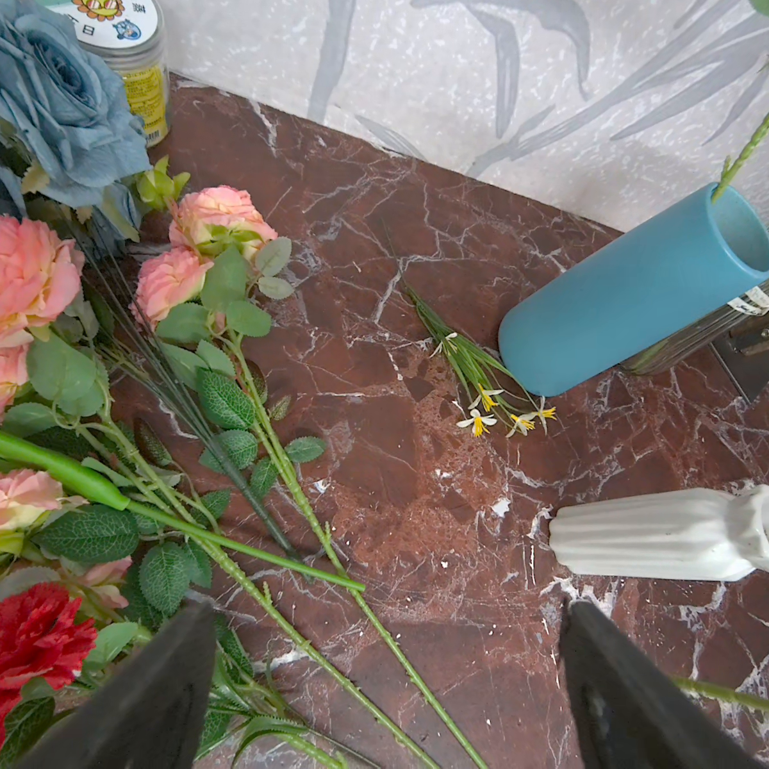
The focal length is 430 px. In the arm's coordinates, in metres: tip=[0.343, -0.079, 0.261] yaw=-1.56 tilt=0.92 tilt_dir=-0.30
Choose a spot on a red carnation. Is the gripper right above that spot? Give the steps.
Red carnation: at (22, 639)
Going straight down, the gripper lands at: (258, 589)
Offset right in the picture ≈ -0.107 m
Offset up in the picture ≈ -0.015 m
Picture right, in the arm's axes = (cos(yaw), sin(yaw)) = (cos(-1.56), sin(-1.56)) = (0.011, -1.000)
Picture up, in the arm's axes = (-sin(yaw), cos(yaw)) = (1.000, 0.011)
Move = offset right × picture right + offset up × picture up = -0.107 × (0.011, -1.000) + (-0.015) × (1.000, 0.011) = (-0.016, 0.107) m
Target = tip + move = (0.343, -0.079) + (-0.016, 0.107) = (0.327, 0.028) m
Distance to move = √((-0.016)² + 0.107²) = 0.108 m
Lined up (within 0.02 m)? 0.108 ≥ 0.02, so no
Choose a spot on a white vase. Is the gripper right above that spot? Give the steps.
White vase: at (675, 532)
Going straight down, the gripper lands at: (258, 589)
Offset right in the picture ≈ 0.265 m
Offset up in the picture ≈ 0.034 m
Picture right, in the arm's axes = (cos(yaw), sin(yaw)) = (cos(-1.56), sin(-1.56)) = (0.011, -1.000)
Picture up, in the arm's axes = (-sin(yaw), cos(yaw)) = (1.000, 0.011)
Move = offset right × picture right + offset up × picture up = 0.265 × (0.011, -1.000) + 0.034 × (1.000, 0.011) = (0.037, -0.265) m
Target = tip + move = (0.343, -0.079) + (0.037, -0.265) = (0.380, -0.344) m
Distance to move = √(0.037² + (-0.265)²) = 0.268 m
Lined up (within 0.02 m)? 0.268 ≥ 0.02, so no
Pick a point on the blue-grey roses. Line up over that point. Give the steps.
Blue-grey roses: at (41, 86)
Going straight down, the gripper lands at: (258, 589)
Offset right in the picture ≈ -0.147 m
Offset up in the picture ≈ 0.222 m
Picture right, in the arm's axes = (cos(yaw), sin(yaw)) = (cos(-1.56), sin(-1.56)) = (0.011, -1.000)
Picture up, in the arm's axes = (-sin(yaw), cos(yaw)) = (1.000, 0.011)
Move = offset right × picture right + offset up × picture up = -0.147 × (0.011, -1.000) + 0.222 × (1.000, 0.011) = (0.220, 0.149) m
Target = tip + move = (0.343, -0.079) + (0.220, 0.149) = (0.563, 0.070) m
Distance to move = √(0.220² + 0.149²) = 0.266 m
Lined up already (within 0.02 m)? 0.266 ≥ 0.02, so no
